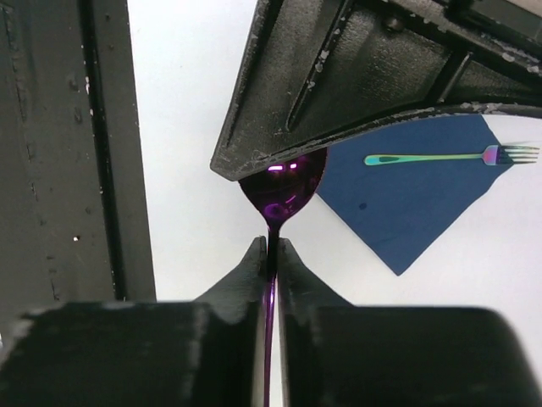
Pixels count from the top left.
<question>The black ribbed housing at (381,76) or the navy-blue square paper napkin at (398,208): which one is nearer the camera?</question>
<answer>black ribbed housing</answer>
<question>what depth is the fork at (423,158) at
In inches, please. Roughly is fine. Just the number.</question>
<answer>15</answer>
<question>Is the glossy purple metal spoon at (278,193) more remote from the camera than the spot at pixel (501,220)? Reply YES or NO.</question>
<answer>NO</answer>
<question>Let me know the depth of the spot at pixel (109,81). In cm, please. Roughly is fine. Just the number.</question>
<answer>31</answer>
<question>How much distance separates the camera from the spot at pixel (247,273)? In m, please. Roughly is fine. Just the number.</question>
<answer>0.10</answer>
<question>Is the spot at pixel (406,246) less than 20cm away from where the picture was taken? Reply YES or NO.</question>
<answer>NO</answer>
